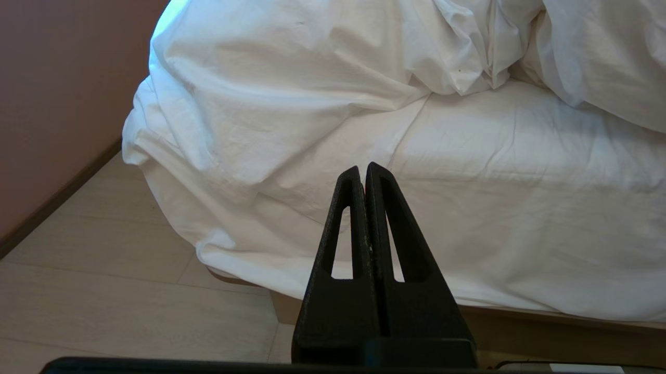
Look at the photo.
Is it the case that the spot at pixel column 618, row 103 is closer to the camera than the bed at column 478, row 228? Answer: yes
